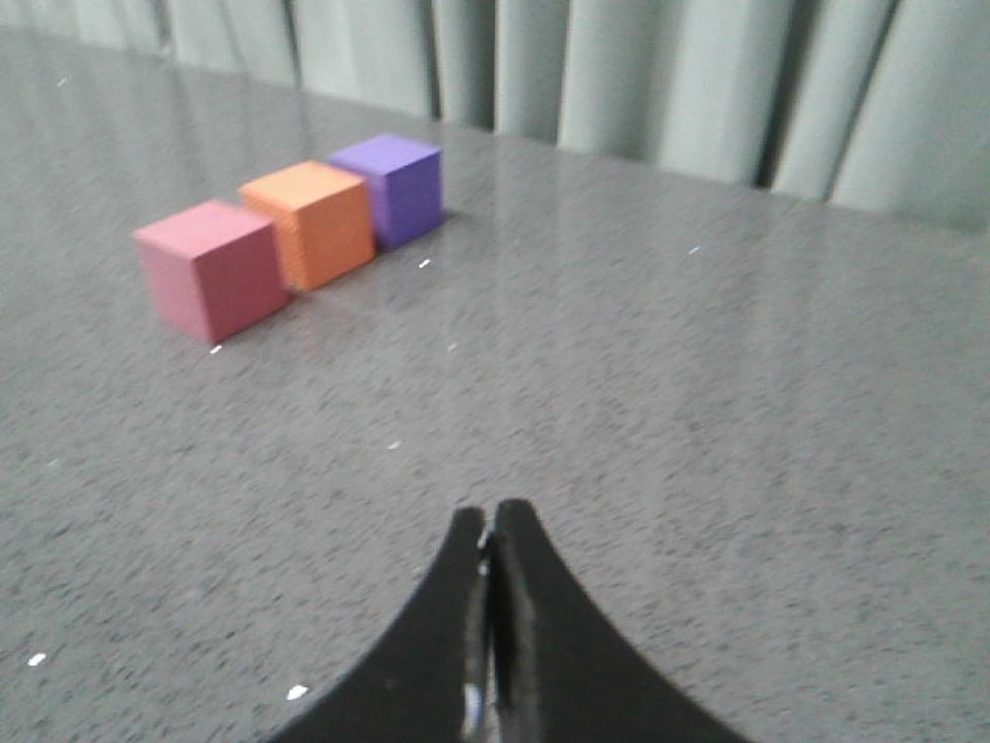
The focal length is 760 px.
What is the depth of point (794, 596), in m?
0.310
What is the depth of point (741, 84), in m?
0.624
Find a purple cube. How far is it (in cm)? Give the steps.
Pixel: (399, 169)
Edges: (374, 138), (428, 229)
Apparent span = sqrt((428 - 374)^2 + (229 - 138)^2) = 106 px
Physical span ≈ 8.1 cm
Depth = focal length * physical span / apparent span = 760 * 8.1 / 106 = 58.1 cm
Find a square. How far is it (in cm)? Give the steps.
Pixel: (208, 256)
Edges: (150, 291), (276, 249)
Apparent span = sqrt((276 - 150)^2 + (291 - 249)^2) = 133 px
Physical span ≈ 8.2 cm
Depth = focal length * physical span / apparent span = 760 * 8.2 / 133 = 46.9 cm
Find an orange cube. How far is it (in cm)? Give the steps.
Pixel: (317, 208)
Edges: (290, 166), (344, 273)
Apparent span = sqrt((344 - 290)^2 + (273 - 166)^2) = 120 px
Physical span ≈ 8.4 cm
Depth = focal length * physical span / apparent span = 760 * 8.4 / 120 = 53.2 cm
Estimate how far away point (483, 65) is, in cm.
79.4
